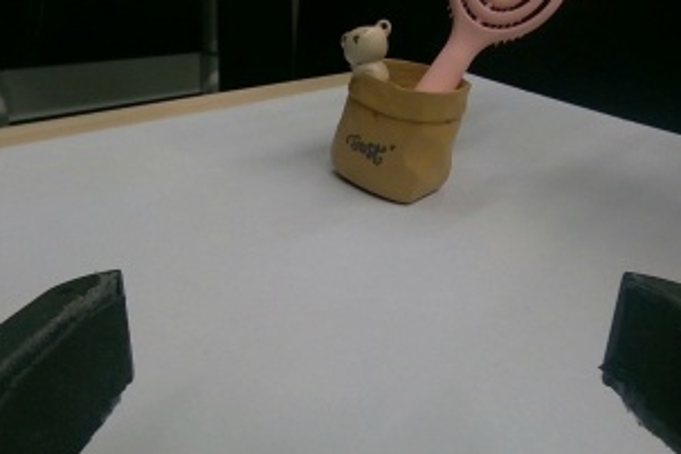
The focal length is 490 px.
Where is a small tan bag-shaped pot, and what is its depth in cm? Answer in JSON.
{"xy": [398, 126], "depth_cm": 30.4}
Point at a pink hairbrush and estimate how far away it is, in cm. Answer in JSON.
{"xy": [497, 12], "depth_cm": 29.4}
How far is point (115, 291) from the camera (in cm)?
8.3
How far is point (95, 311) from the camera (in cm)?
7.6
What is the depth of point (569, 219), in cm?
34.8
